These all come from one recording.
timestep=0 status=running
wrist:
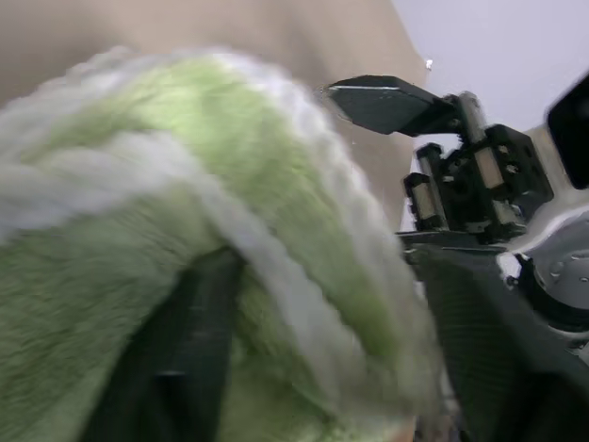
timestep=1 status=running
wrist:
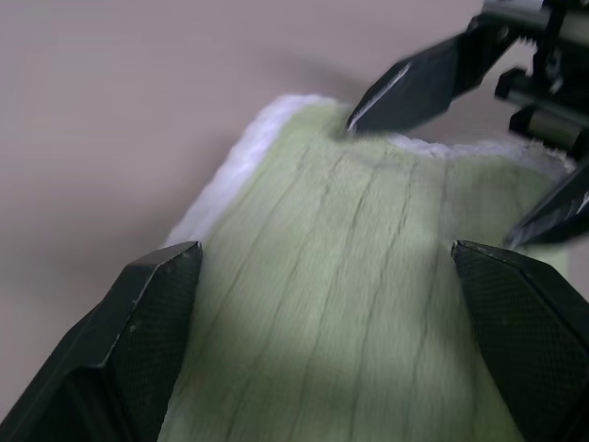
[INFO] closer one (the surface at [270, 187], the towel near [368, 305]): the towel near [368, 305]
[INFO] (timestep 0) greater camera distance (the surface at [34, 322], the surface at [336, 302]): the surface at [336, 302]
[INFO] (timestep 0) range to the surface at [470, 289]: 3.1 inches
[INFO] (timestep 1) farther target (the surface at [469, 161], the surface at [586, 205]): the surface at [469, 161]
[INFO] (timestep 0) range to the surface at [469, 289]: 3.1 inches
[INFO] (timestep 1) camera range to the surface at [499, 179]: 5.2 inches
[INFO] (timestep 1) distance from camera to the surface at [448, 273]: 4.0 inches
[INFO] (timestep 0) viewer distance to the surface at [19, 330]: 2.9 inches
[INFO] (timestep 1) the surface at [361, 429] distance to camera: 3.0 inches
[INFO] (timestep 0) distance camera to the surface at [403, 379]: 3.6 inches
